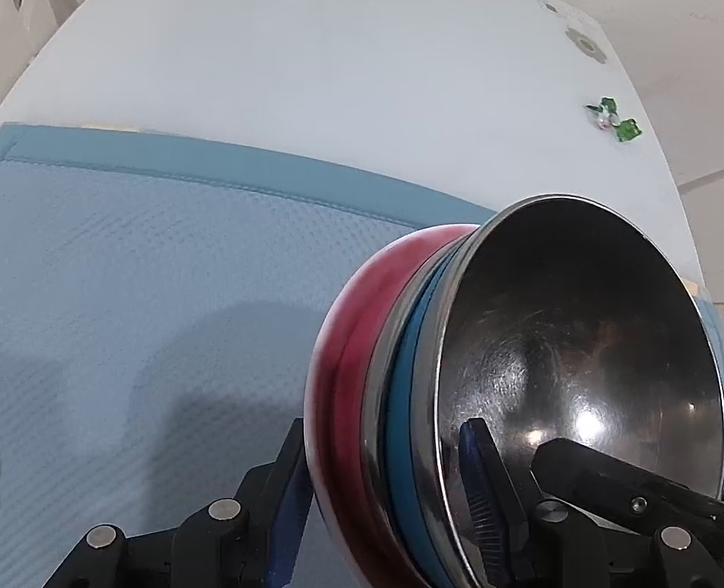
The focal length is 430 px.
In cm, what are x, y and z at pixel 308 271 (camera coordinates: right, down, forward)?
(-3.0, -1.3, 23.7)

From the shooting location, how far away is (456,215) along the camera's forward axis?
275mm

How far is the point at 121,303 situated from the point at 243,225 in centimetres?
8.3

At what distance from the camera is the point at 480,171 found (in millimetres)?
312

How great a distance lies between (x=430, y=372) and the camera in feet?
0.291

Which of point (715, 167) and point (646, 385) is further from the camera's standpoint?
point (715, 167)

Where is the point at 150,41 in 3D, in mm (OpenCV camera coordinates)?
(-186, -222, 286)

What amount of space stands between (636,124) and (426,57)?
30.9cm

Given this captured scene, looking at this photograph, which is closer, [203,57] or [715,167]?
[203,57]

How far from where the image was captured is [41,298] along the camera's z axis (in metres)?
0.191

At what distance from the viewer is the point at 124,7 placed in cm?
30.0

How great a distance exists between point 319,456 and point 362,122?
0.260 metres

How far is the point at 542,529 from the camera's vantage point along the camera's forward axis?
0.220 feet

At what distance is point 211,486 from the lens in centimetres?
18.8

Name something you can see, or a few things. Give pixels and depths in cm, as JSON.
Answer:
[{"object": "steel bowl", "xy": [587, 344], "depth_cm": 14.8}, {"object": "blue mat", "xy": [116, 309], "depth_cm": 20.2}]

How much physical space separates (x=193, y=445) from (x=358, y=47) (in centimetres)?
34.0

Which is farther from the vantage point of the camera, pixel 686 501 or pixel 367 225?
pixel 367 225

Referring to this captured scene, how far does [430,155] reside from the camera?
0.303 m
